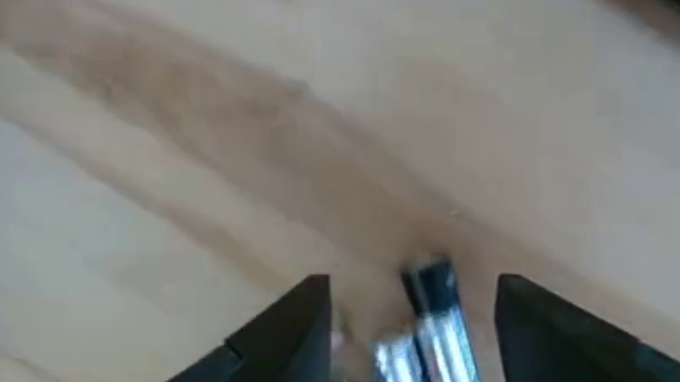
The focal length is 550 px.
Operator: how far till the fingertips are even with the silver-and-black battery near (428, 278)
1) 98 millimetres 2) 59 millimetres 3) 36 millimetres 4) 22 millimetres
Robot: 3) 36 millimetres
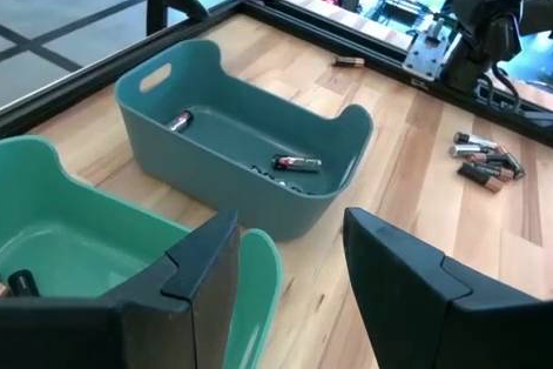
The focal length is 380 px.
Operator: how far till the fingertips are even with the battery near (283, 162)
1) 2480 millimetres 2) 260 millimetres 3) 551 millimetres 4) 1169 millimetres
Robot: 2) 260 millimetres
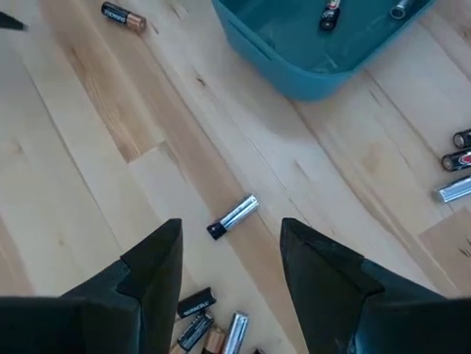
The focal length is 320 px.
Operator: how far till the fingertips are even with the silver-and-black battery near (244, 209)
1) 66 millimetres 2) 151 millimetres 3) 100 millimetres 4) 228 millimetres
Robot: 2) 151 millimetres
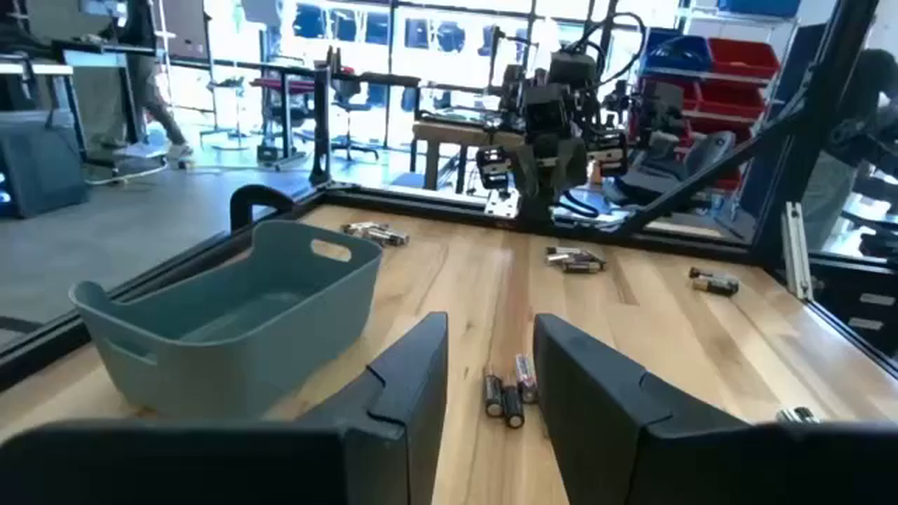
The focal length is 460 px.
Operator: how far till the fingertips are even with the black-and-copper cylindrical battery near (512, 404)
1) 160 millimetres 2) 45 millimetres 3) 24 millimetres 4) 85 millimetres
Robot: 1) 160 millimetres
